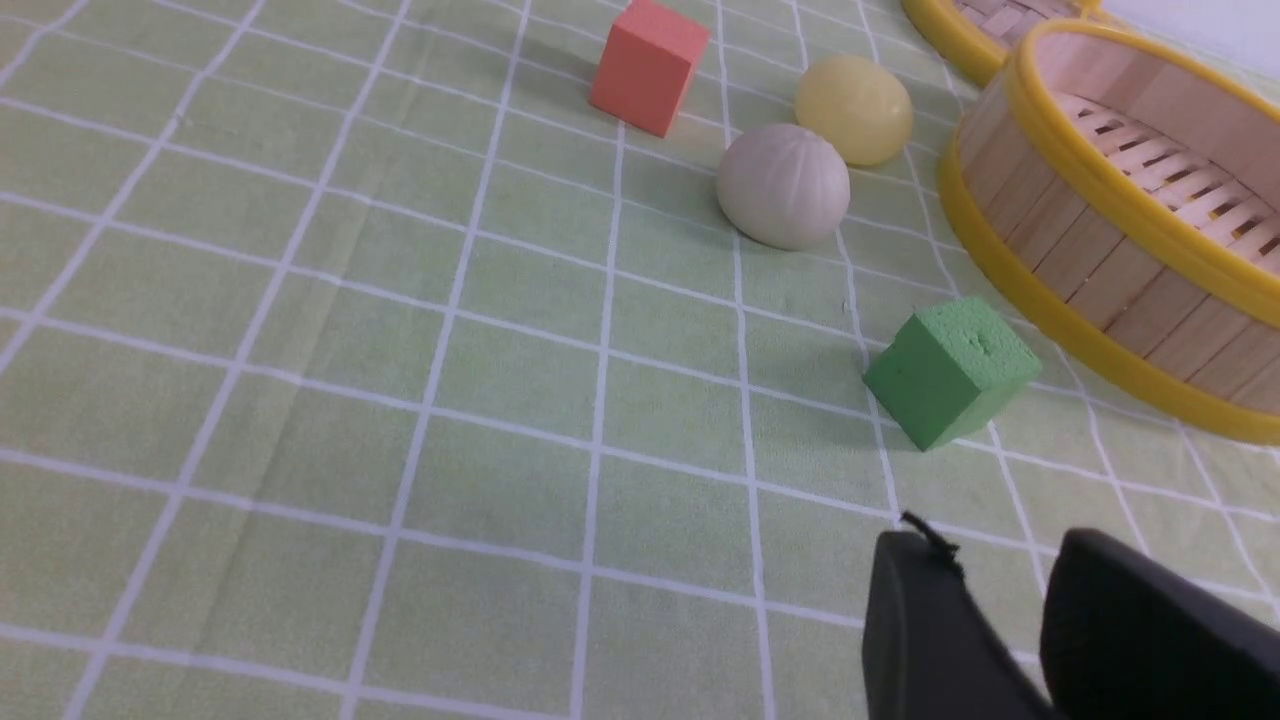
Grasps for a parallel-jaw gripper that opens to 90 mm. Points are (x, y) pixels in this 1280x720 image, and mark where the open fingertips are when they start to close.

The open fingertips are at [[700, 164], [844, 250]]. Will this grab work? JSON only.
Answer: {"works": true}

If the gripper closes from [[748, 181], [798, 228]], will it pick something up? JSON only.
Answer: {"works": false, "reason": "too_narrow"}

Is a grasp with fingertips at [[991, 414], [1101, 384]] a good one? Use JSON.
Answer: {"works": false, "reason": "finger_hits_object"}

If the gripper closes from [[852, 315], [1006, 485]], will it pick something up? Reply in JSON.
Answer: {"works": true}

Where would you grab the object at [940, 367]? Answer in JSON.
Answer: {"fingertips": [[894, 305], [991, 495]]}

